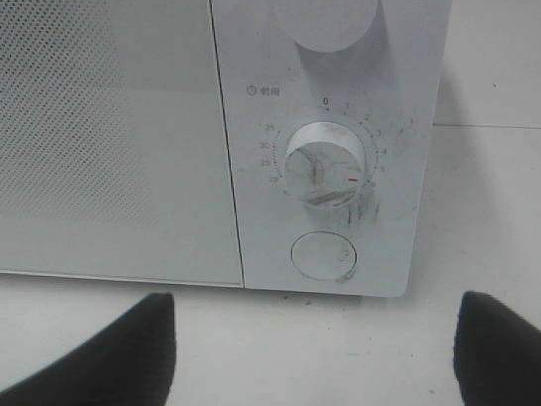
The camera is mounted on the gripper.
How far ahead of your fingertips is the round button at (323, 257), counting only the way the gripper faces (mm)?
That'd be 139 millimeters.
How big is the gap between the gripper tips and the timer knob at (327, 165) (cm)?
About 10.5 centimeters.
